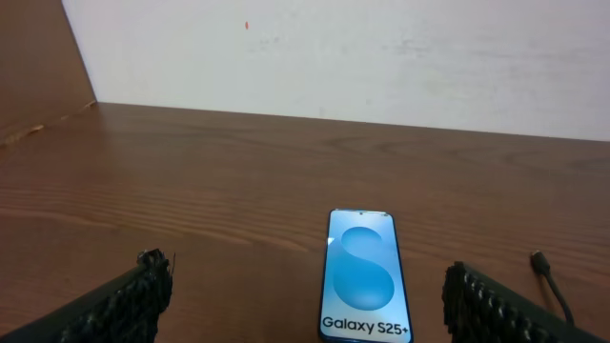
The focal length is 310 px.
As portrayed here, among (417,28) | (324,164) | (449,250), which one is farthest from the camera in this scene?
(417,28)

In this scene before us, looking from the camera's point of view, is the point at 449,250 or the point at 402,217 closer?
the point at 449,250

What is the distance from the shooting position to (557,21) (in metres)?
0.49

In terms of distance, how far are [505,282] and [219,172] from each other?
37.1 centimetres

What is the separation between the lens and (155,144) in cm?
52.1

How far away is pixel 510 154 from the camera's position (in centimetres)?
51.9

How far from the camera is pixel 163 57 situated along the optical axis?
0.60m

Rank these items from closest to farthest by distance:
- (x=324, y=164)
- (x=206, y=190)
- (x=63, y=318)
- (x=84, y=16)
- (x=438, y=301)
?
(x=63, y=318)
(x=438, y=301)
(x=206, y=190)
(x=324, y=164)
(x=84, y=16)

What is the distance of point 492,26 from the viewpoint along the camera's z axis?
19.73 inches

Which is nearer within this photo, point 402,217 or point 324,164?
point 402,217

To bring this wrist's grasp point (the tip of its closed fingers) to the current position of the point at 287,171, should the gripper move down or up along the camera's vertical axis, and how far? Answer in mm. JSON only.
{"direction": "up", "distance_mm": 34}

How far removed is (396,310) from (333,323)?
2.19 inches

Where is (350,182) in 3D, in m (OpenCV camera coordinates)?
(0.061, 0.015, 0.438)

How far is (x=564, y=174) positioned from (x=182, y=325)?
55.7 cm

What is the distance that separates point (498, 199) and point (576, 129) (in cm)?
31.5

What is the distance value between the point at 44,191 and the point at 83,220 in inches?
3.91

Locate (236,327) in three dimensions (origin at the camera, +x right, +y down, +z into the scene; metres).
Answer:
(-0.059, 0.129, 0.256)

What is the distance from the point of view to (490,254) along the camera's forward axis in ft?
1.08

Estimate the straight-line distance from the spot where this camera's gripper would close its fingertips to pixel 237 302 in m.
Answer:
0.21

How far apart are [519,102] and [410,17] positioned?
257 millimetres

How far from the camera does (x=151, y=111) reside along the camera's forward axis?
0.64 meters

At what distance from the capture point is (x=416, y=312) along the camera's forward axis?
10.63 inches

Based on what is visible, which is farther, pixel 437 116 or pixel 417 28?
pixel 437 116

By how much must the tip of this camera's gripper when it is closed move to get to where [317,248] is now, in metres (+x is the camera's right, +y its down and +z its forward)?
(0.012, 0.048, 0.237)

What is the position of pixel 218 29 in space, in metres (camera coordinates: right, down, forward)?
(-0.161, -0.261, 0.561)

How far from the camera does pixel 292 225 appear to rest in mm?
361

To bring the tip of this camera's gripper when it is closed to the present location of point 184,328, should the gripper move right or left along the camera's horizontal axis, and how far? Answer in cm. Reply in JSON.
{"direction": "left", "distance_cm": 10.1}
